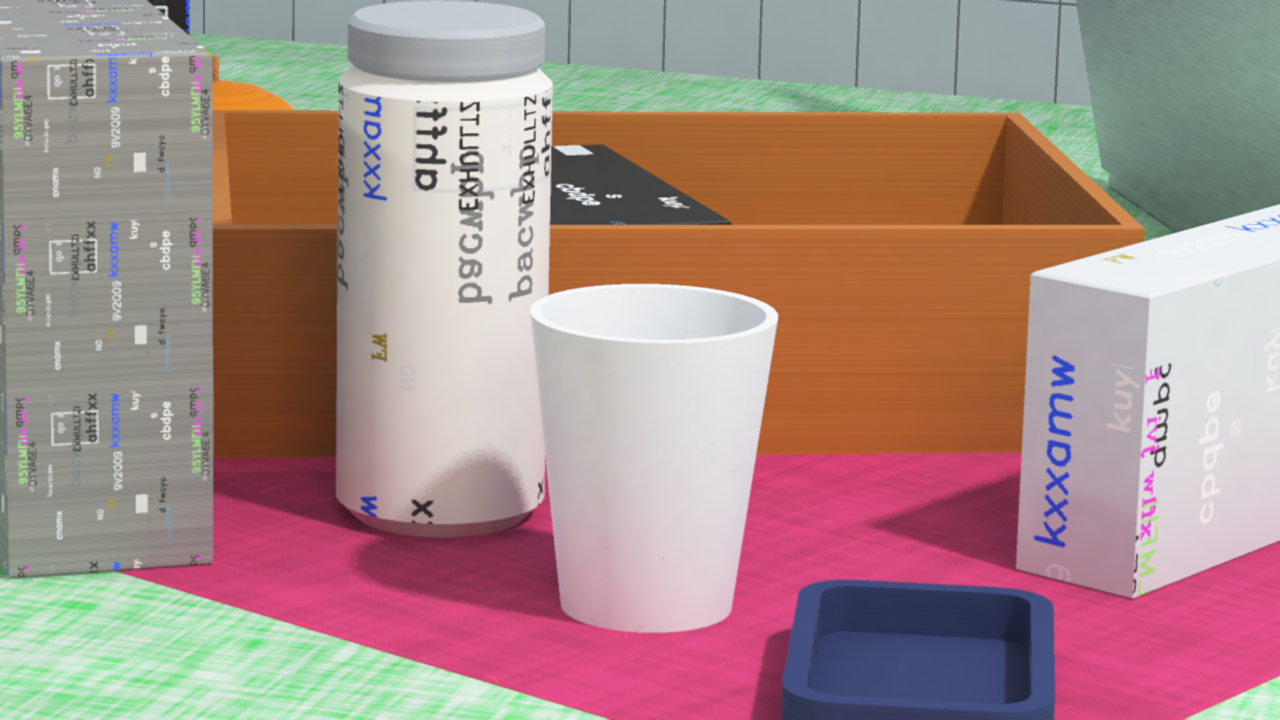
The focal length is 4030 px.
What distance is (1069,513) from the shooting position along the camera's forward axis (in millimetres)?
1176

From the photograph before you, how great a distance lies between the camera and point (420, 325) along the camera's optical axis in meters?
1.189

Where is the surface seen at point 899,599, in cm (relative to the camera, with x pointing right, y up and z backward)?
(7.2, -6.6, -111.9)

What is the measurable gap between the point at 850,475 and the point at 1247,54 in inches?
12.10

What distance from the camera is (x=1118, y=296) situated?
1.151 metres

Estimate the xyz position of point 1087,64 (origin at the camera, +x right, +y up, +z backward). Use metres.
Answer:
(0.191, 0.126, -1.726)

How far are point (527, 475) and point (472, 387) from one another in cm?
3.7

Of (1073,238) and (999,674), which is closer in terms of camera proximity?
(999,674)

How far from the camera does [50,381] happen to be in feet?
3.770

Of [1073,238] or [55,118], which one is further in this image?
[1073,238]

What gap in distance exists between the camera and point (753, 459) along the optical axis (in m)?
1.132

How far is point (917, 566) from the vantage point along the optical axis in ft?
3.919

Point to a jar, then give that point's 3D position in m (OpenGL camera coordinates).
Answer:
(441, 266), at (-0.058, 0.027, -1.184)

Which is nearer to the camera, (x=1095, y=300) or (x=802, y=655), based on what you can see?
(x=802, y=655)

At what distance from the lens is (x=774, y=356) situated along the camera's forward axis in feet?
4.273

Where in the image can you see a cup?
(650,447)

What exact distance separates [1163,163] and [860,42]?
13.19 inches

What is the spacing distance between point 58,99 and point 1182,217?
63.6cm

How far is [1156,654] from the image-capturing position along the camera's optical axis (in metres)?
1.120
